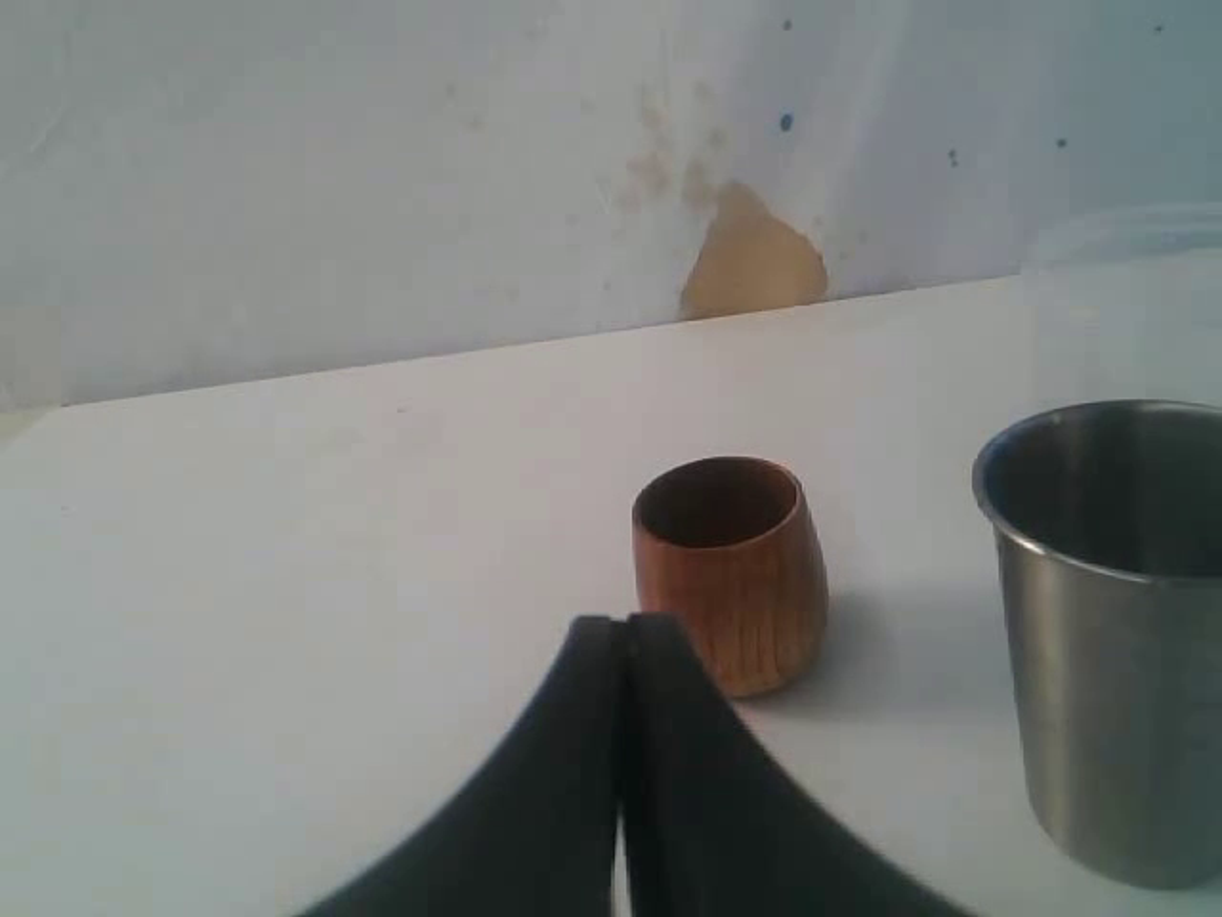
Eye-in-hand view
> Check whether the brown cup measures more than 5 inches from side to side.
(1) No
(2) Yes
1
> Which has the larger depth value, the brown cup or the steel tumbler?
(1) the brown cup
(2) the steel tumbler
1
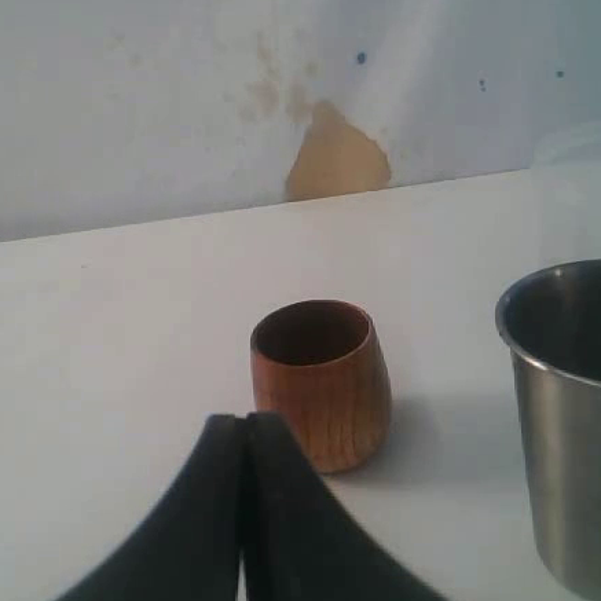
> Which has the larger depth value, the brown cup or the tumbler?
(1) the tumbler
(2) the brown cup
2
